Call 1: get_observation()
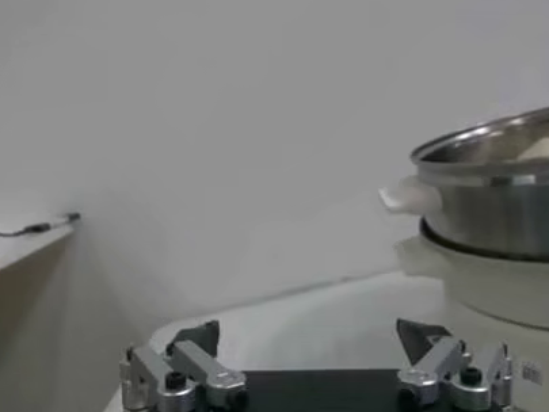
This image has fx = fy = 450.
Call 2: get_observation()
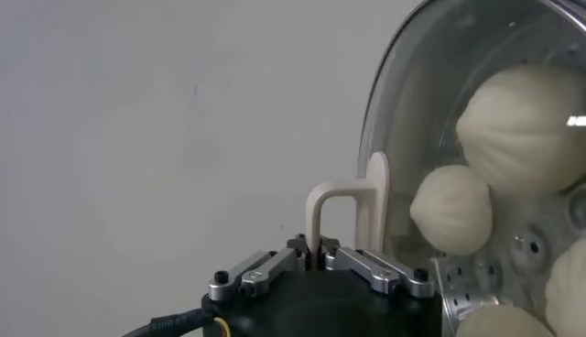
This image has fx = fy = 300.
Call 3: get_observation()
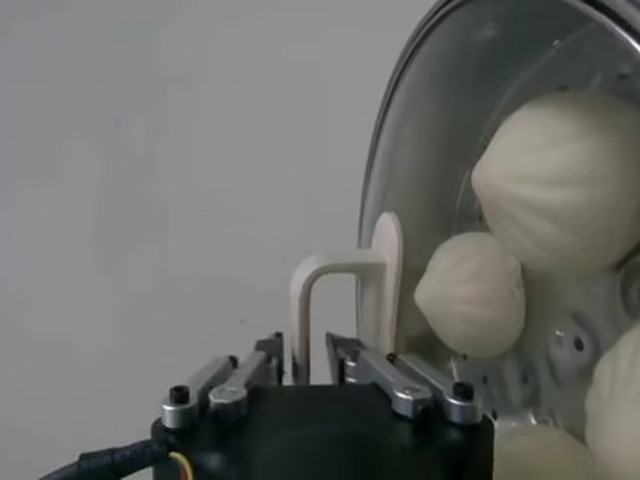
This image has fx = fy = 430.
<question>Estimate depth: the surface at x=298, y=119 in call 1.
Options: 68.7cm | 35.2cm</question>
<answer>68.7cm</answer>
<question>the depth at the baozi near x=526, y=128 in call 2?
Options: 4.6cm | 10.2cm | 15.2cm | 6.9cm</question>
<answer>15.2cm</answer>
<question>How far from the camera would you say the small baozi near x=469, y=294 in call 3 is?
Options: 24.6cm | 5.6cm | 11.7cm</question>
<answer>24.6cm</answer>
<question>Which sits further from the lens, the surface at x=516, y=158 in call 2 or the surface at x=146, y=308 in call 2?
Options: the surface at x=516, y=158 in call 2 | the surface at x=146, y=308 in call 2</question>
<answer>the surface at x=146, y=308 in call 2</answer>
